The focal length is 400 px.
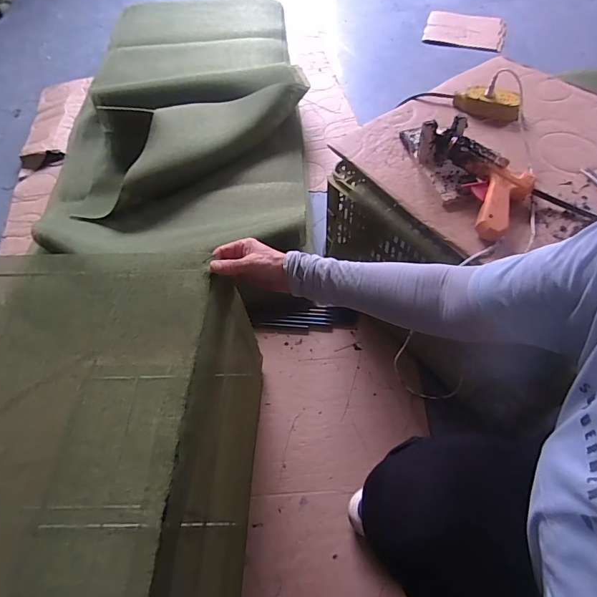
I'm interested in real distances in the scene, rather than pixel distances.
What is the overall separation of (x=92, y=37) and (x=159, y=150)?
3.735 feet

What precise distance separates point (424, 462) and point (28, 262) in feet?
1.869

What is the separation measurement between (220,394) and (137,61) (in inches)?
52.56

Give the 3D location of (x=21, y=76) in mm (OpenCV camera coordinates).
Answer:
(-1081, -877, 1615)

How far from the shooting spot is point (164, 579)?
0.689m

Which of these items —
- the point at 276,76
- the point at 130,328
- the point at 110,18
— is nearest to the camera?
the point at 130,328

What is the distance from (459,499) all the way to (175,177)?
1.010 m

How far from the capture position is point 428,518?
356mm

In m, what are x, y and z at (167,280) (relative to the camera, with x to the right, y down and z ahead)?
(-0.174, -0.026, 0.553)

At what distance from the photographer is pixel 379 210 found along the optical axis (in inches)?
28.04

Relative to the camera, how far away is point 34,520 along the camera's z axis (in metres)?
0.419

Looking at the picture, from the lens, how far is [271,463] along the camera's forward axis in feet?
2.646

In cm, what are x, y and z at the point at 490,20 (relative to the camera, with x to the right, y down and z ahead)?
(83.0, -119.6, 160.6)

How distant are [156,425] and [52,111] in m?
1.436

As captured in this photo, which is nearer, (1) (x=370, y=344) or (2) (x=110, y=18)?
(1) (x=370, y=344)

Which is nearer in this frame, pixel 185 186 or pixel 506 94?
pixel 506 94

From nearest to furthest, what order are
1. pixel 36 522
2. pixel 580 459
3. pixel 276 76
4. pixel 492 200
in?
pixel 580 459, pixel 36 522, pixel 492 200, pixel 276 76

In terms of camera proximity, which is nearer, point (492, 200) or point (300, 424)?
point (492, 200)

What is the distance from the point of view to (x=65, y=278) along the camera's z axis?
56.5 cm

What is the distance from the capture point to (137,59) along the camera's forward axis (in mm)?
1506

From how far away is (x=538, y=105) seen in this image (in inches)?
31.11

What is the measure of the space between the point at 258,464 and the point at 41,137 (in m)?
1.262

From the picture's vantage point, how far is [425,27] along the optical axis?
1597 mm
